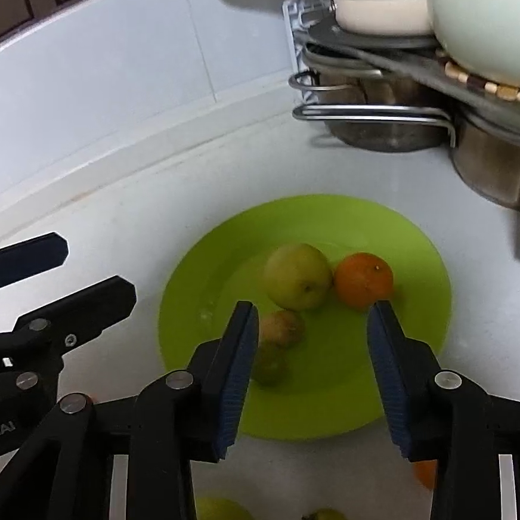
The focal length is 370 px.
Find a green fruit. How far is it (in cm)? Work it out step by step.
Pixel: (295, 276)
Edges: (262, 276), (331, 276)
Size in the image = 331 - 262 = 69 px
Real size ≈ 4.8 cm
Distance = focal length · real size / size in the image = 370 · 4.8 / 69 = 25.7 cm
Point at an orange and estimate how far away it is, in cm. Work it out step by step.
Pixel: (361, 279)
Edges: (337, 294), (388, 266)
Size in the image = √((388 - 337)² + (294 - 266)²) = 58 px
Real size ≈ 4.0 cm
Distance = focal length · real size / size in the image = 370 · 4.0 / 58 = 25.5 cm
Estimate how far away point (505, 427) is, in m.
0.06
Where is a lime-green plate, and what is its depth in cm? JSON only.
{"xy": [328, 395], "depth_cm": 20.7}
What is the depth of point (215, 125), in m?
0.50
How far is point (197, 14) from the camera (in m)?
0.41
